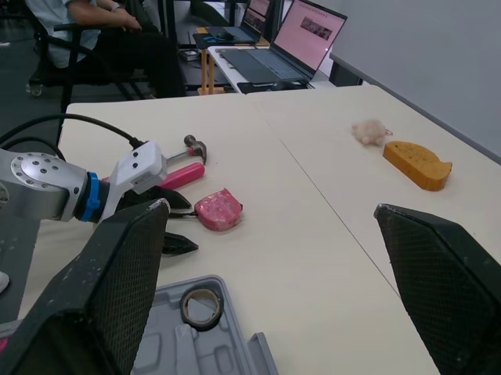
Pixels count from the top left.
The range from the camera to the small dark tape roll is 312 mm.
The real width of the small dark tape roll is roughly 44 mm.
